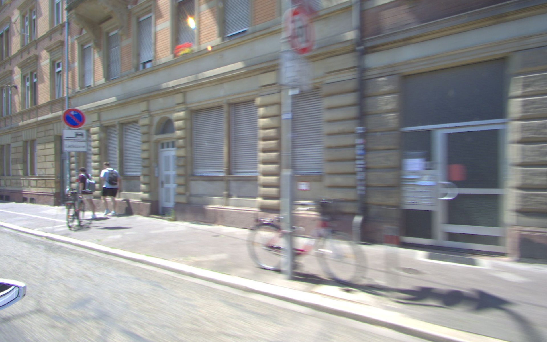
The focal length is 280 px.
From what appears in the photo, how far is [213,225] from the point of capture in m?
7.90

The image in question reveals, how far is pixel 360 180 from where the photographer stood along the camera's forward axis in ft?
19.0

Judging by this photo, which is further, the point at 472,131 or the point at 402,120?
the point at 402,120

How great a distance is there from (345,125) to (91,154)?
38.0 ft

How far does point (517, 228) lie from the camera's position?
179 inches

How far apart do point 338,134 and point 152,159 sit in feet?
22.1

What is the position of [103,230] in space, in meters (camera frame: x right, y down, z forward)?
(-4.67, 1.42, 7.66)

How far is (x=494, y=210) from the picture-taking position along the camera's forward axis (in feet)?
16.0

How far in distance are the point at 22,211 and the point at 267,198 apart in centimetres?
1165

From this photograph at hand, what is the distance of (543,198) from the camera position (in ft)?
14.4

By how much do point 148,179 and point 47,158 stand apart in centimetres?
854

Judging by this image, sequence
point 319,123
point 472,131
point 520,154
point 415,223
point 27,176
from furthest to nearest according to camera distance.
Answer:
point 27,176
point 319,123
point 415,223
point 472,131
point 520,154

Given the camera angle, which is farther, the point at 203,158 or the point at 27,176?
the point at 27,176

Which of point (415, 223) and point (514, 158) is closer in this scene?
point (514, 158)

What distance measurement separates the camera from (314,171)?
677cm

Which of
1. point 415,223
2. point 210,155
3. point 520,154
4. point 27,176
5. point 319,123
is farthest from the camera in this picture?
point 27,176

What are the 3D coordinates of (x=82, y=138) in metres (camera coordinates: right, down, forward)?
(-5.87, -1.13, 8.56)

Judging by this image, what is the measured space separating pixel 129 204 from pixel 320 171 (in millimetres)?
7454

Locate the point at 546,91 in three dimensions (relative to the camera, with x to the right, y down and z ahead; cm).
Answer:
(422, -127, 434)

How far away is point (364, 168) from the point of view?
585 centimetres

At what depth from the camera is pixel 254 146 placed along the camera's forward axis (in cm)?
769

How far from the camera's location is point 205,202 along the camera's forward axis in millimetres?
8397

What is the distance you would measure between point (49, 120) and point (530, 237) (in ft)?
59.7
